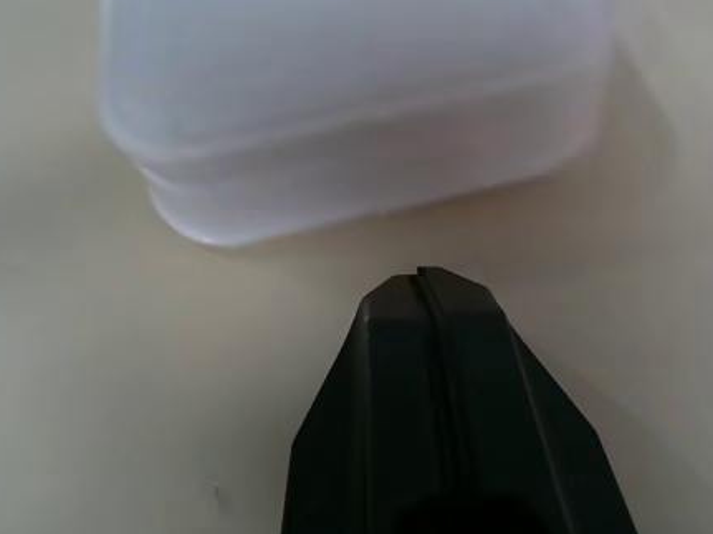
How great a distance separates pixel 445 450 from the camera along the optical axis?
0.060 m

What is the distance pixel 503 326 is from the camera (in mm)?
71

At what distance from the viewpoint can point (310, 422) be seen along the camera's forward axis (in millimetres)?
69

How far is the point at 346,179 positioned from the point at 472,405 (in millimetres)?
42

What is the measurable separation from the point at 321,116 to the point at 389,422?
0.131ft

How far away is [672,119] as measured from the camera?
0.110 meters

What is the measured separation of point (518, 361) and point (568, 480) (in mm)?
13

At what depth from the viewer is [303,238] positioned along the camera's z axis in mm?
107

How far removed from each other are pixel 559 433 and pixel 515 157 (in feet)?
0.157

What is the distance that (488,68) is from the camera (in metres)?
0.082

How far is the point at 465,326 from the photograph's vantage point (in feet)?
0.231

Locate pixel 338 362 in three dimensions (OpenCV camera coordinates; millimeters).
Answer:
(-2, 11, 76)

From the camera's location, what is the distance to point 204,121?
0.268ft

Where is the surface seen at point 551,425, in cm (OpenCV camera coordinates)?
(1.9, 1.5, 6.4)

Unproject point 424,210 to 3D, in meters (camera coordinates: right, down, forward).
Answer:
(0.011, -0.009, 0.105)

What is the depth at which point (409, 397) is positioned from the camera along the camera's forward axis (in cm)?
6.4
